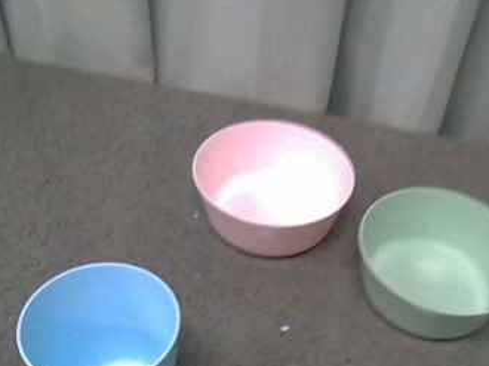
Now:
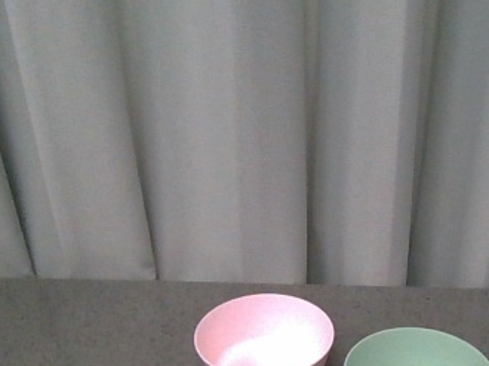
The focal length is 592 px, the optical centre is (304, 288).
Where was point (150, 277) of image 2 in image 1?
[147, 78]
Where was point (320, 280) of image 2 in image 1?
[343, 112]
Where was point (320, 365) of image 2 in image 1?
[333, 217]
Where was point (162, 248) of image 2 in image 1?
[164, 44]
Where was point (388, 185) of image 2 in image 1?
[447, 10]
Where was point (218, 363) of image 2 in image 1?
[217, 197]
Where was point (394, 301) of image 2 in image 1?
[423, 151]
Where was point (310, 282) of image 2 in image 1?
[331, 112]
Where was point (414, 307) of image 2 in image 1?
[443, 162]
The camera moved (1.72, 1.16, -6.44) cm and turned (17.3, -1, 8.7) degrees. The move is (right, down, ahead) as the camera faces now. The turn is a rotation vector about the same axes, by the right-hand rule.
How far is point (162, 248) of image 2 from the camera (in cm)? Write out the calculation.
Same point in image 1: (164, 44)
Lens distortion: small
With the camera's turn undone = (164, 44) rotated by (-17.3, 1, -8.7) degrees = (164, 256)
Disparity in y = 256 − 248 = 8 px, too small to triangulate
Depth ≈ 66.3 cm
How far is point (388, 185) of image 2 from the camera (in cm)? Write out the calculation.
Same point in image 1: (447, 10)
Lens distortion: small
With the camera's turn undone = (447, 10) rotated by (-17.3, 1, -8.7) degrees = (417, 188)
Disparity in x = 417 − 388 = 29 px
Pixels from centre = 417 − 304 = 113 px
Depth = (focal length × move right − pixels from centre × move ahead) / disparity = (592 × 1.72 − 113 × (-6.44)) / 29 = (1018.24 − (-727.72)) / 29 = 1745.96 / 29 = 60.2 cm
